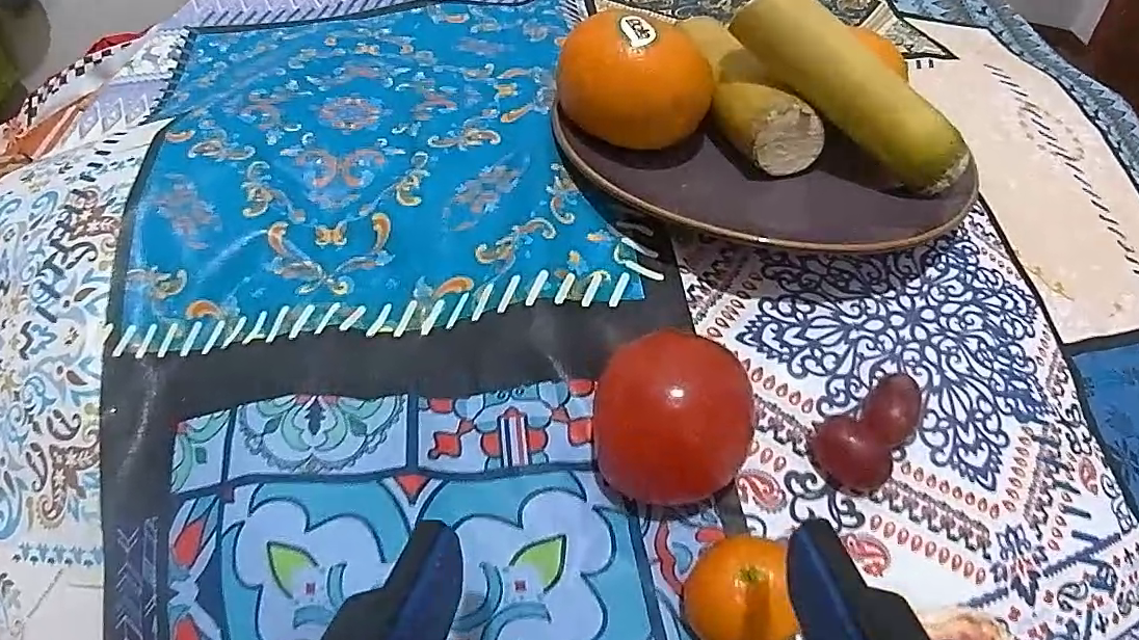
Which is it in the photo: is the small orange at column 634, row 80 to the left or to the right of the dark round plate at column 830, row 207?
Left
The red tomato at column 674, row 399 is the goal; which way does the dark round plate at column 830, row 207 move relative to the camera: farther or closer?
Closer
The red tomato at column 674, row 399 doesn't move. Which direction in the frame, up or down, does the dark round plate at column 830, row 207 have to travel to reach it?
Down
Does the red tomato at column 674, row 399 have a width larger than 3cm?
Yes
Hey, how would you shift the red tomato at column 674, row 399 so it ends up where the small orange at column 634, row 80 is? Use the camera's left/right, up/down and forward/back.
Left: 1.0cm / up: 11.6cm / forward: 5.8cm
